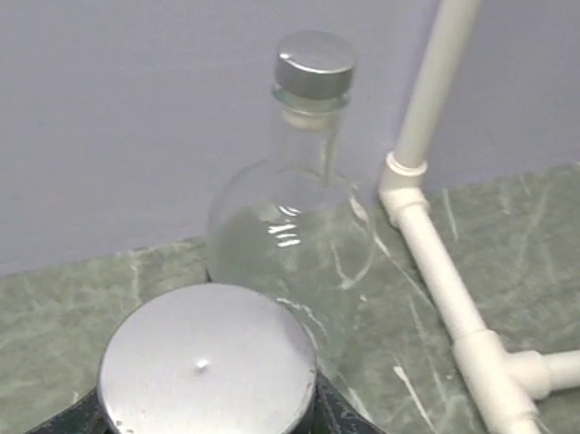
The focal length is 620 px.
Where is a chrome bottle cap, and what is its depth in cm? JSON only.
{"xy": [206, 374], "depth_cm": 8.8}
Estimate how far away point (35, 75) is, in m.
0.376
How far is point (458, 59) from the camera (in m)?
0.425
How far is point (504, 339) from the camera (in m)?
0.465
